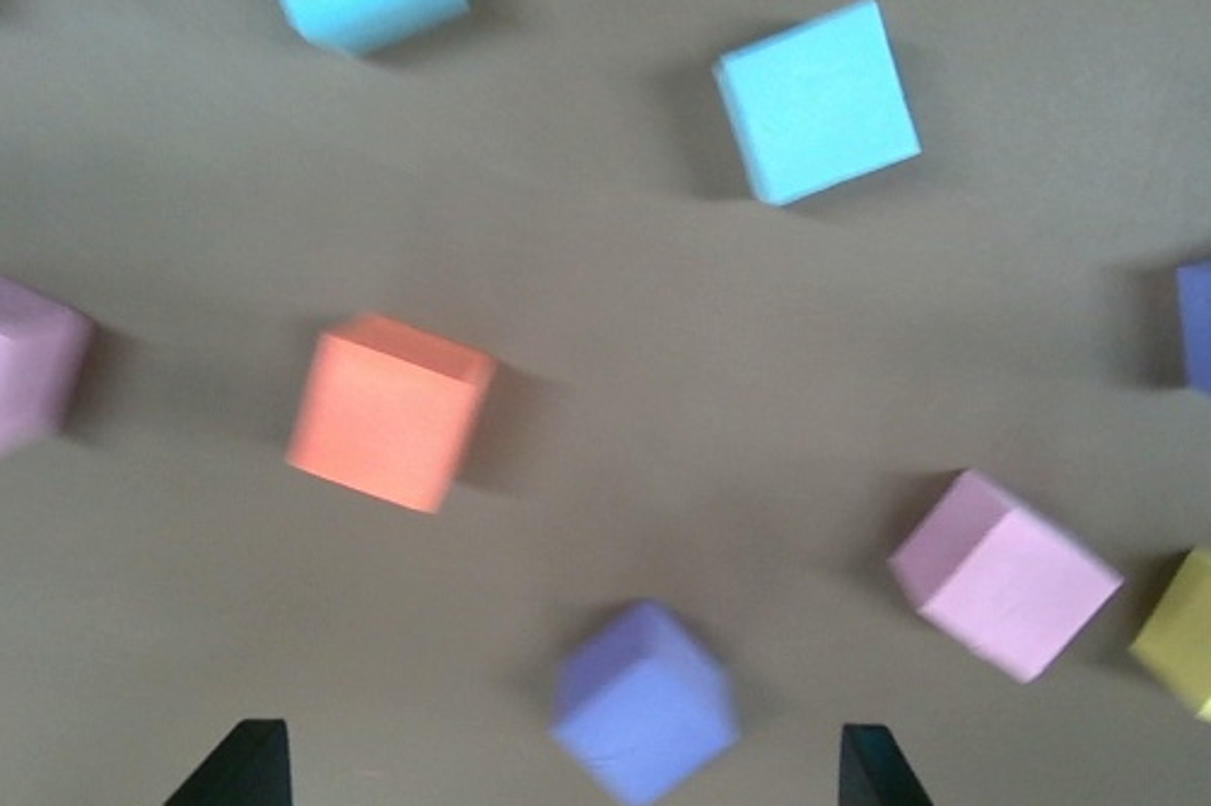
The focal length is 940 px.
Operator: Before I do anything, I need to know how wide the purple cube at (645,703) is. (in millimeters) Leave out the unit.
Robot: 83
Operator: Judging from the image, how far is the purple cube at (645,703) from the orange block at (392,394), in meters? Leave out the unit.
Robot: 0.182
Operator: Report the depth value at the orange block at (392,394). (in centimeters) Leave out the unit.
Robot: 39.2
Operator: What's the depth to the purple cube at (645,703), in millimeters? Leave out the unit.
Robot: 433
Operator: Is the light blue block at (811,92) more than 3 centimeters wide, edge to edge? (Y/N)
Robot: Y
